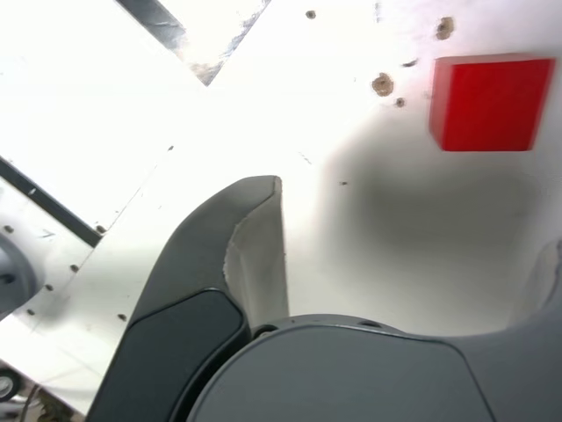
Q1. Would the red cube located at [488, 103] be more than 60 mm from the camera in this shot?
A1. Yes.

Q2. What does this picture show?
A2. A dark grey gripper is open above a white surface dotted with small holes and marks, with a red block near the upper right.

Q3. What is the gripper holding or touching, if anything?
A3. Nothing

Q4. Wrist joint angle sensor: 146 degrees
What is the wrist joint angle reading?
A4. 146 degrees

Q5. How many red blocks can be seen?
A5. One

